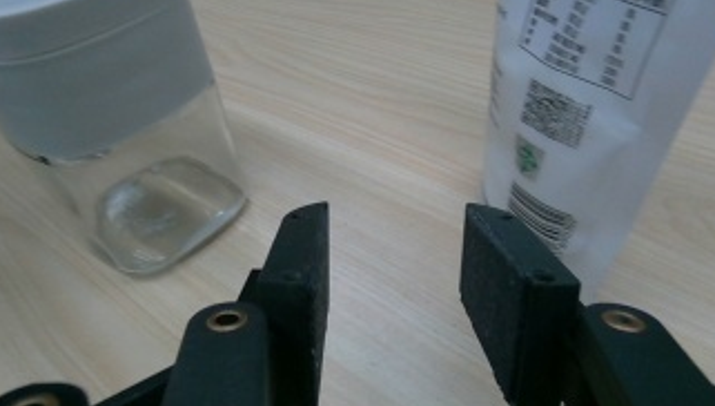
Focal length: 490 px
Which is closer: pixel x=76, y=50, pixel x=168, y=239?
pixel x=76, y=50

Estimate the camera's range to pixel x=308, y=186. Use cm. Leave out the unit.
24.3

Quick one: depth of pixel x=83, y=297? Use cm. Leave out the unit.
20.1

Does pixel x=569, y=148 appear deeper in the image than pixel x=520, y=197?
Nope.

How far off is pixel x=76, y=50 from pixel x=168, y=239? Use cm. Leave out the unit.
8.7

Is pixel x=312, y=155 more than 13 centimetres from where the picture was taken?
Yep.

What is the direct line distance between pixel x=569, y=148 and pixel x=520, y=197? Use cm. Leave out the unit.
2.9

